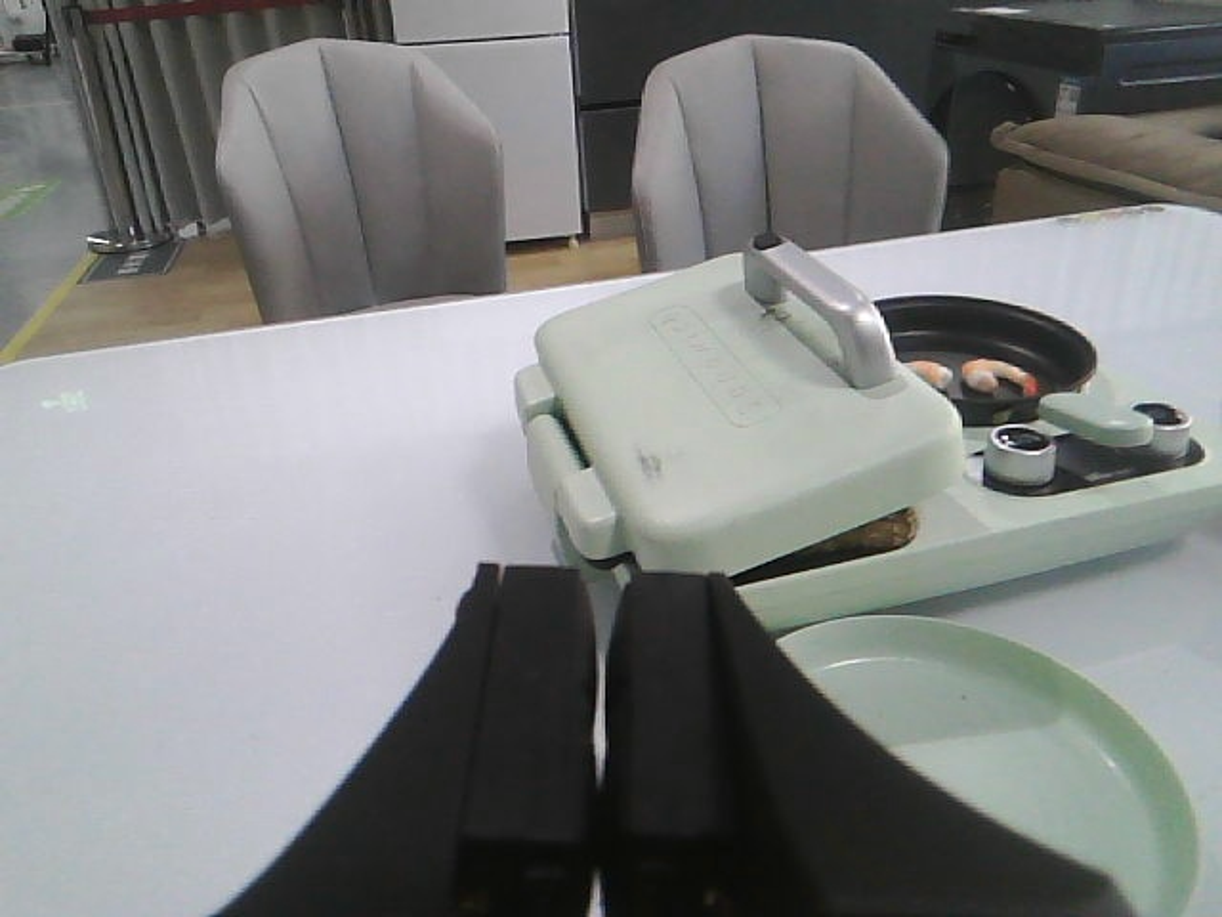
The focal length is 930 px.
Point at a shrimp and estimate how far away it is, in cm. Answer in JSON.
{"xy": [982, 373], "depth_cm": 59.3}
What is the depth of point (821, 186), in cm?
146.4
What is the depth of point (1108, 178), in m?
1.674
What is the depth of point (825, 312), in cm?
46.5
